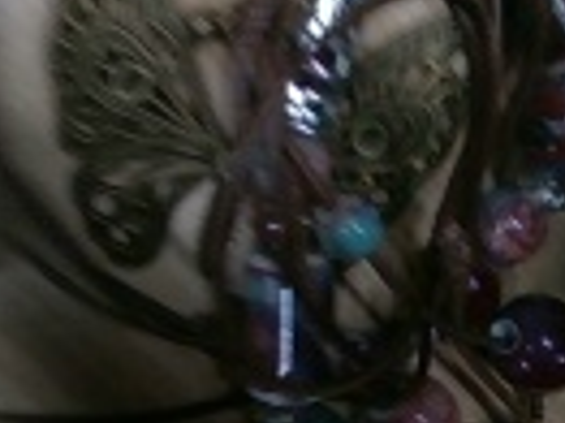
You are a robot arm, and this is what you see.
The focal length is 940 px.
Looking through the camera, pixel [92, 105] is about 9.5 cm away.
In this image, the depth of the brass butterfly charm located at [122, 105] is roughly 9.5 cm.
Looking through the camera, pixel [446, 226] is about 8.8 cm away.
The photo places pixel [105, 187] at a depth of 9.9 cm.
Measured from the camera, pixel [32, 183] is 9.9 cm away.
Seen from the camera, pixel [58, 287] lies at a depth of 10.3 cm.
